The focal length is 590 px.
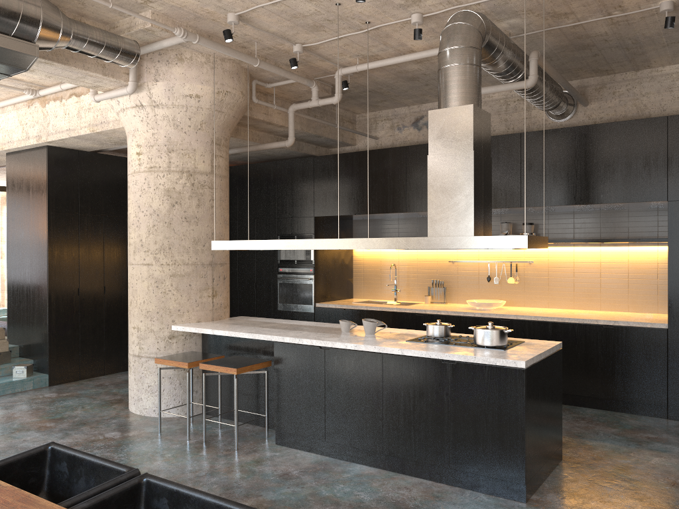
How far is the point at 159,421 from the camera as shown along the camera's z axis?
215 inches

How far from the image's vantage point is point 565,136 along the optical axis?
637 cm

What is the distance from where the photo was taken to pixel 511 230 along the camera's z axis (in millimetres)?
7593

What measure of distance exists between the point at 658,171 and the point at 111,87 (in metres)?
5.51

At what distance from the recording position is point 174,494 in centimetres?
237

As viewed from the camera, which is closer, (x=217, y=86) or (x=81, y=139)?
(x=217, y=86)

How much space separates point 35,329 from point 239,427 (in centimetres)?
354

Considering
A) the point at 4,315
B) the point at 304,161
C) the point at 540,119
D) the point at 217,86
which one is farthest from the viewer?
the point at 4,315

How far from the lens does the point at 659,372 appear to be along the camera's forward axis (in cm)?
589

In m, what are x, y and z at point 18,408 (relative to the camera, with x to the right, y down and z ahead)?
(-3.45, 1.66, 6.33)

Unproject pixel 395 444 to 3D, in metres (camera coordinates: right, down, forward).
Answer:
(0.42, 1.44, 4.45)

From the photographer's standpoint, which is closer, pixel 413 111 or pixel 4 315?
pixel 413 111

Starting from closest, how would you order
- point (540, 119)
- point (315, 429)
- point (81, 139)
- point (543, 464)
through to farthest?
point (543, 464), point (315, 429), point (81, 139), point (540, 119)

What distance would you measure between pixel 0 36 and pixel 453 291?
238 inches

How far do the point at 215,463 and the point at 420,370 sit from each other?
1.81 meters

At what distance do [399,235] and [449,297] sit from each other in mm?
1181

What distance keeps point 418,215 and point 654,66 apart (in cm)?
331

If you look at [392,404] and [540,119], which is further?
[540,119]

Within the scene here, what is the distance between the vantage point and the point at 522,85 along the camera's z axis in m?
5.39

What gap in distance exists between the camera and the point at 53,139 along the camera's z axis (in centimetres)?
702

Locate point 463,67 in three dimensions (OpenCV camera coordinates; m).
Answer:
(0.95, -1.42, 4.49)

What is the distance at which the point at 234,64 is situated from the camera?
6130 millimetres

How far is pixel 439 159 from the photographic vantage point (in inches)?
179
